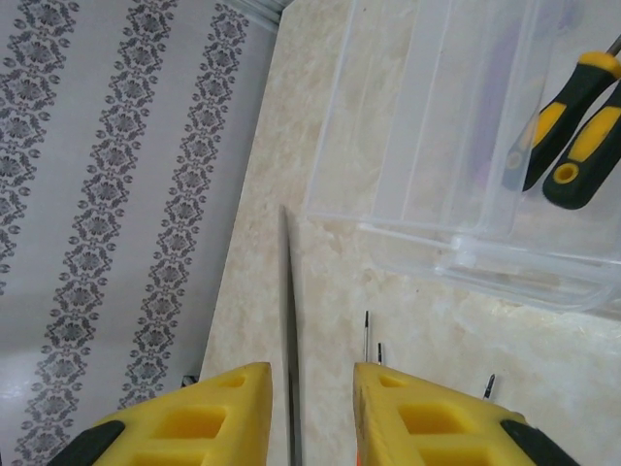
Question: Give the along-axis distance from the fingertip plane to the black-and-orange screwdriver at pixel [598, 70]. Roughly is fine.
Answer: Close to 9 centimetres.

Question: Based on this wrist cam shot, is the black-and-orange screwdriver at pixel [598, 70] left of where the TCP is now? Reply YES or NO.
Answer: NO

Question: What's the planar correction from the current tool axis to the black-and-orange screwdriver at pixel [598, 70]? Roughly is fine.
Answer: Move 11 centimetres right and 7 centimetres up.

